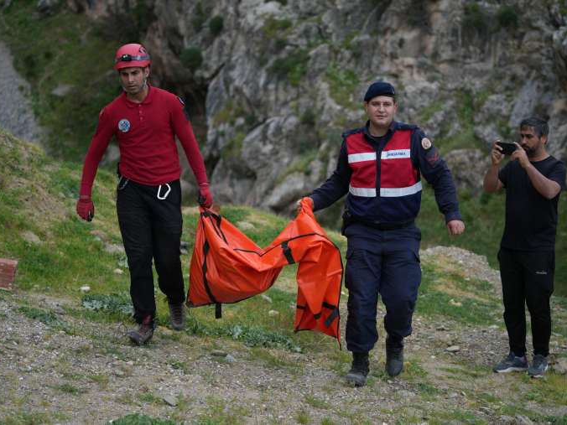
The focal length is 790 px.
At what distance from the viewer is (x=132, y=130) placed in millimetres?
6726

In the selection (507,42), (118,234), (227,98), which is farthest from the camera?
(227,98)

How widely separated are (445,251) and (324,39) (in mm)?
21645

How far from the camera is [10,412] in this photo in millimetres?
5010

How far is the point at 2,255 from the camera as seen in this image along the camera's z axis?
9370 mm

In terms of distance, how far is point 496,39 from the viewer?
3205 centimetres

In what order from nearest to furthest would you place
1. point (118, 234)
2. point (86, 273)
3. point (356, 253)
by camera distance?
1. point (356, 253)
2. point (86, 273)
3. point (118, 234)

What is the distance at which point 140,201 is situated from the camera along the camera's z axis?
6846 mm

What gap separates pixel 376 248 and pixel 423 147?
0.92 meters

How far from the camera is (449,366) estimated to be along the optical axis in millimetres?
8051

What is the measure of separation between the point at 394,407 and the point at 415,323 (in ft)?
13.6

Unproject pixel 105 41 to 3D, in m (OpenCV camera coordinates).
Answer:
(-12.50, -12.01, 55.91)

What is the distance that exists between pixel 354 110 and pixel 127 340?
2608 cm

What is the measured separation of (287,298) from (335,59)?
25128 millimetres

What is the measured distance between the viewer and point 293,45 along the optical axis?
118 ft

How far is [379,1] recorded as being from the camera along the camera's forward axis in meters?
34.8

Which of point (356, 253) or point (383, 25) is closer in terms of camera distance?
point (356, 253)

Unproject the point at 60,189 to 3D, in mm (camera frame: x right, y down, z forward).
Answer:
(-3498, -356, 12530)

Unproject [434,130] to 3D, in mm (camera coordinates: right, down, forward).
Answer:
(5919, -3214, 30935)

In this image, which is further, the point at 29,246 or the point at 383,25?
the point at 383,25

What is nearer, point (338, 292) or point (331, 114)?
point (338, 292)

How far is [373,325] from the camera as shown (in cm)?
662

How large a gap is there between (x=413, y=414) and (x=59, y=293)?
14.1ft
